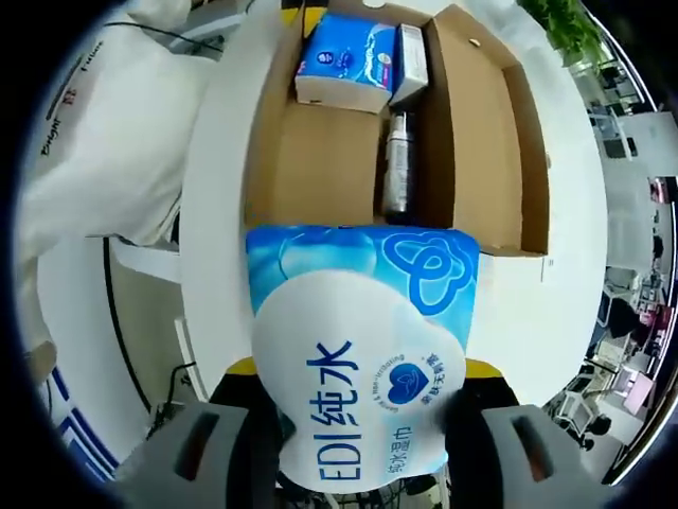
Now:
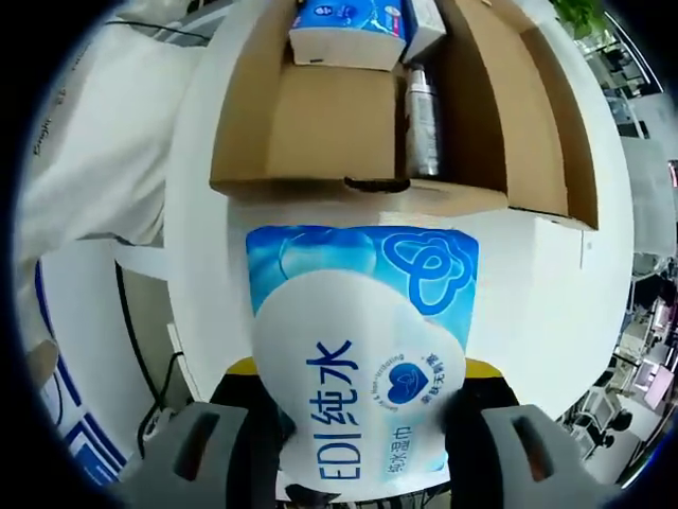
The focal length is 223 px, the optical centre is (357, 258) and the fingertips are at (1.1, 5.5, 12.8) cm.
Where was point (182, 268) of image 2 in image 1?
[193, 272]
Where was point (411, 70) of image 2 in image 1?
[395, 115]
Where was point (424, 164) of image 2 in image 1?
[395, 203]
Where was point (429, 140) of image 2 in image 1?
[401, 183]
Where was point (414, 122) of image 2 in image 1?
[391, 166]
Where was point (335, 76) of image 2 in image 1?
[330, 117]
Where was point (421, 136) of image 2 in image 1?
[395, 179]
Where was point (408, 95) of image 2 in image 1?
[389, 142]
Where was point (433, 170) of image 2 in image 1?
[403, 207]
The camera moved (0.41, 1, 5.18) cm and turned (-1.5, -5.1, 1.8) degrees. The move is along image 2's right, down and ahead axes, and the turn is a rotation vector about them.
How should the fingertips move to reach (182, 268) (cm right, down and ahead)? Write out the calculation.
Same point in image 1: (193, 272)
Lens distortion: too large to triangulate
Estimated depth ≈ 16.3 cm
Right of the camera ≈ -16.6 cm
Down from the camera ≈ 0.9 cm
Offset = (right, down, depth) - fingertips = (-16.6, 0.9, 16.3) - (1.1, 5.5, 12.8) = (-17.7, -4.6, 3.5) cm
Would closing now pinch that exact spot? no
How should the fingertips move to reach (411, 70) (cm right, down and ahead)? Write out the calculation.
Same point in image 1: (395, 115)
Lens distortion: too large to triangulate
Estimated depth ≈ 14.9 cm
Right of the camera ≈ 5.0 cm
Down from the camera ≈ -17.7 cm
Offset = (right, down, depth) - fingertips = (5.0, -17.7, 14.9) - (1.1, 5.5, 12.8) = (3.9, -23.2, 2.1) cm
Would closing now pinch that exact spot? no
